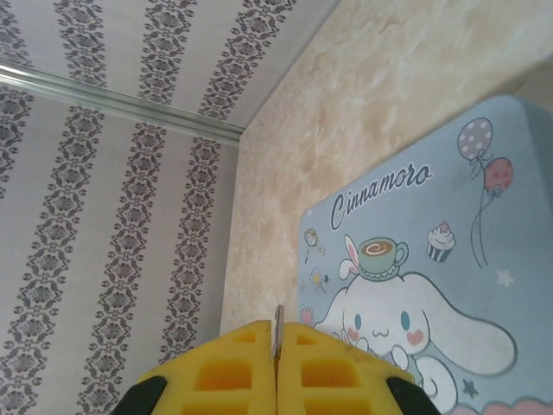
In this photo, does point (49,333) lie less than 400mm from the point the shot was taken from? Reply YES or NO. NO.
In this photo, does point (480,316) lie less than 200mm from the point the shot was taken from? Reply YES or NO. YES.
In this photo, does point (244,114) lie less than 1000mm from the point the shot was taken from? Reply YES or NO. YES.
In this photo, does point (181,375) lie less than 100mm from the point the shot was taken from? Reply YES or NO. YES.
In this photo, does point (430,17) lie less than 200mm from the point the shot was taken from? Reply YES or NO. NO.
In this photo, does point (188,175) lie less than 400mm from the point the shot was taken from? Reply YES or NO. NO.
